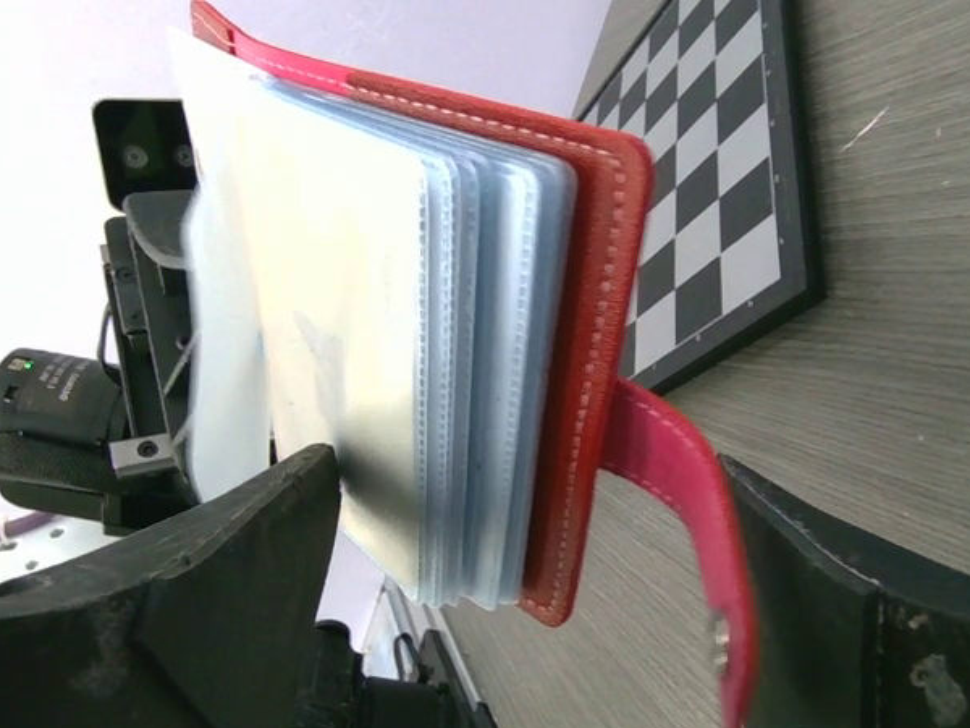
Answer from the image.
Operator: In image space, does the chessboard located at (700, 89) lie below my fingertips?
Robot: Nope.
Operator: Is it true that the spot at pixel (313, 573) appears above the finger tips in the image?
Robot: Nope.
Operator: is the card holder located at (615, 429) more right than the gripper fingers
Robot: Yep.
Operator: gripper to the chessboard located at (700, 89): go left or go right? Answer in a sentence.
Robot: To grasp the chessboard, the jaws have to slide right.
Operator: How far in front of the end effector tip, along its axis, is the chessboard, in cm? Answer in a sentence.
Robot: The axial distance from the jaws to the chessboard is 31.2 cm.
